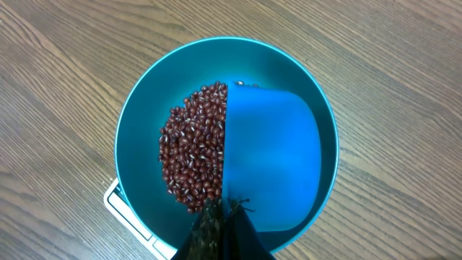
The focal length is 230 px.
1. Robot, is the blue bowl at pixel (224, 58) under 0.064 m from your finger tips? Reply YES or NO.
NO
2. to get to the small blue scoop, which way does the gripper go and how far on each axis
Right 0.019 m, up 0.013 m, forward 0.013 m
3. Would moving the gripper 0.06 m in its pointing direction leave it still before the white scale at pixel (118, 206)? Reply YES or NO.
YES
4. State the lateral offset of the white scale with respect to the gripper tips.
Left 0.127 m
